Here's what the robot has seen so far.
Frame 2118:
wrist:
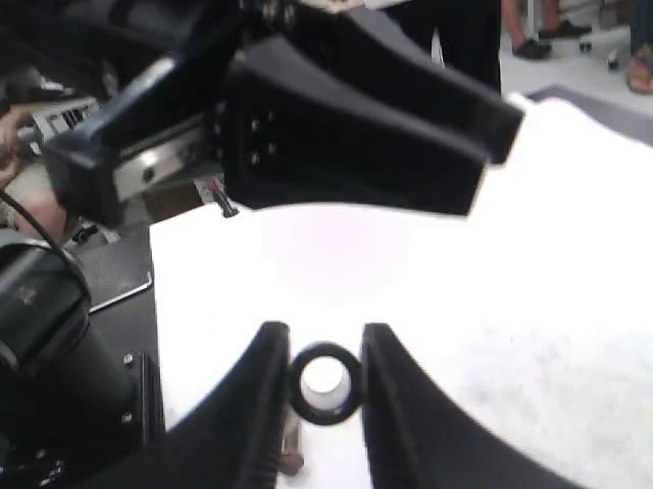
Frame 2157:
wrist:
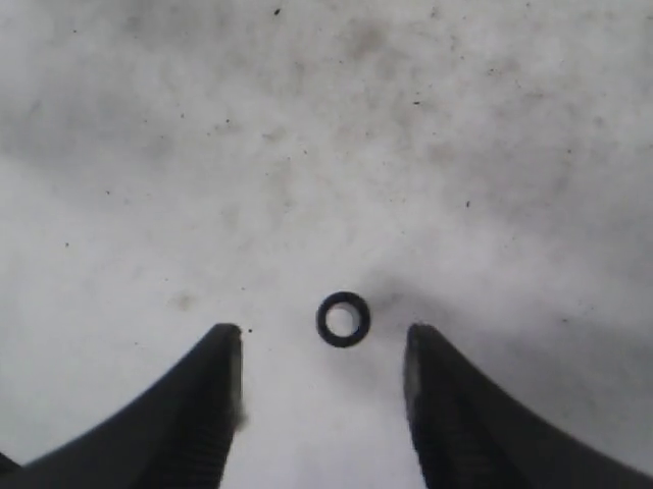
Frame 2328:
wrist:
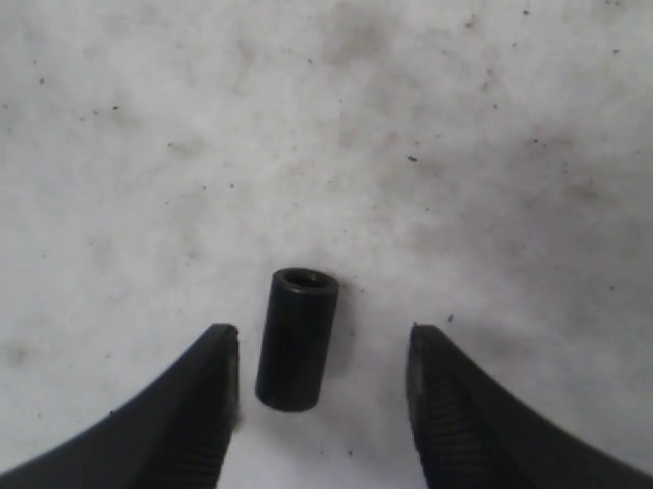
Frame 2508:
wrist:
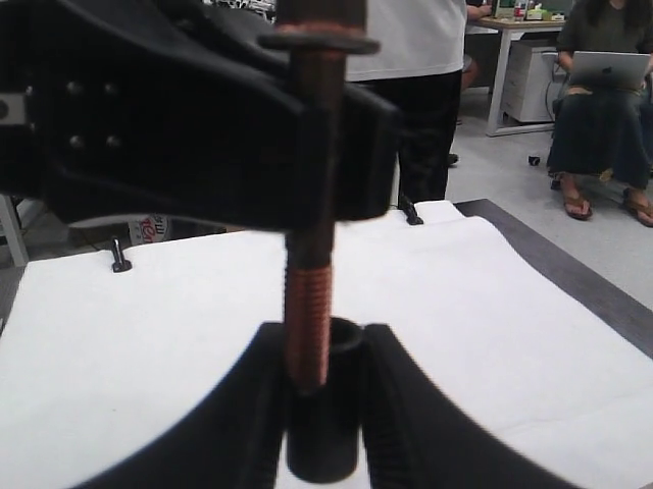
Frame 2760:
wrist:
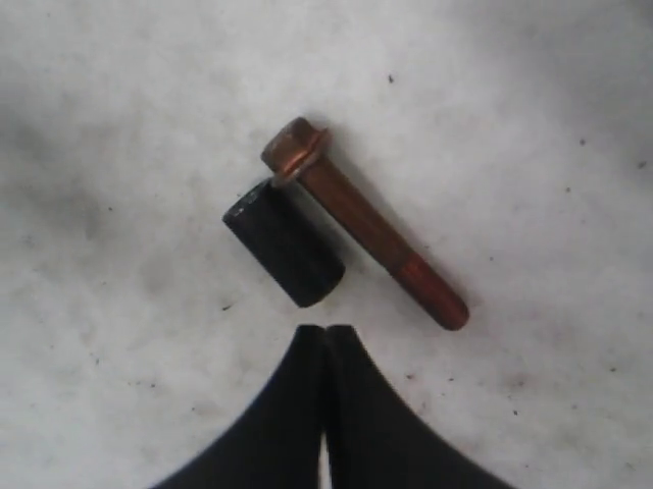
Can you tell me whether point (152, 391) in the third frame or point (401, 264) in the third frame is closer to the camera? point (152, 391) in the third frame
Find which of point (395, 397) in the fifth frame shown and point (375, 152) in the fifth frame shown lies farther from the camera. point (375, 152) in the fifth frame shown
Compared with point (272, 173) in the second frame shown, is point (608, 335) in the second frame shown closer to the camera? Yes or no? yes
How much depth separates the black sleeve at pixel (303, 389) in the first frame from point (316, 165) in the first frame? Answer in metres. 0.048
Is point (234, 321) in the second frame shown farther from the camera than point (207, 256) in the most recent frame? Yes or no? yes
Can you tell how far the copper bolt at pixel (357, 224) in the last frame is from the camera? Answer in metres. 0.132
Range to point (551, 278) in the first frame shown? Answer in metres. 0.456
